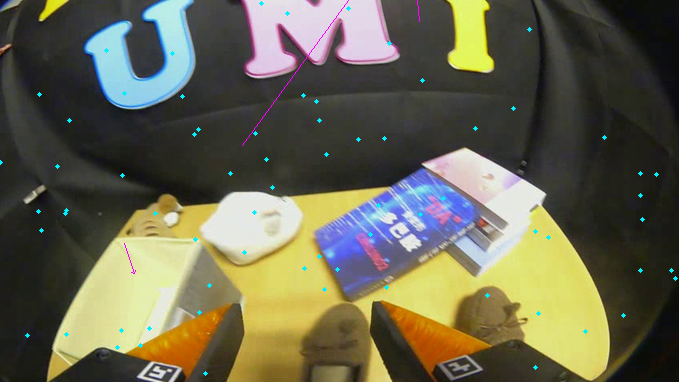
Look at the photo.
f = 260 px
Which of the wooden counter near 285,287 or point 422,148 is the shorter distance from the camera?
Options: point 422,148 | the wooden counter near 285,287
the wooden counter near 285,287
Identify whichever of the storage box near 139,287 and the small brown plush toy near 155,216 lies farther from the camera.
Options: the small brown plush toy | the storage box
the small brown plush toy
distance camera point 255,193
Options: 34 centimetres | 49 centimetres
49 centimetres
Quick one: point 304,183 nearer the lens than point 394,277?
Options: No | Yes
No
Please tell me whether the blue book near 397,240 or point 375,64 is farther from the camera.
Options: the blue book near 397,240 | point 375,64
point 375,64
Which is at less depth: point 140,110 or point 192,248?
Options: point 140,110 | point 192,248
point 192,248
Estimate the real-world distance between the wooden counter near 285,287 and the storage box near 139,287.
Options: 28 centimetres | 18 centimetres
28 centimetres
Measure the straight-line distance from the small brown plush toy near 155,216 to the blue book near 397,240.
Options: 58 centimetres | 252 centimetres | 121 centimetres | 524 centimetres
58 centimetres
